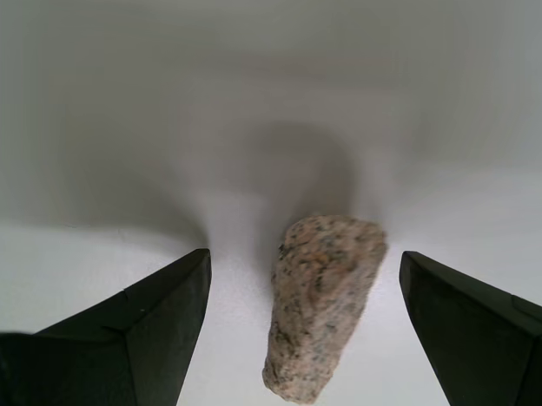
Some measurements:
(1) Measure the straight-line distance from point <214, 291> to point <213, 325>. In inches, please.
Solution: Close to 0.6 inches.
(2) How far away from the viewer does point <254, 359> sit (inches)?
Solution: It's 5.2 inches away.
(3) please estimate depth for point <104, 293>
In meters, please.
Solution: 0.116 meters.
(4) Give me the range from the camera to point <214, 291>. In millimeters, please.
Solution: I'd say 120 millimeters.
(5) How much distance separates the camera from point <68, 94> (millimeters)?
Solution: Approximately 93 millimeters.
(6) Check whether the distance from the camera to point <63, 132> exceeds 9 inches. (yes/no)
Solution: no
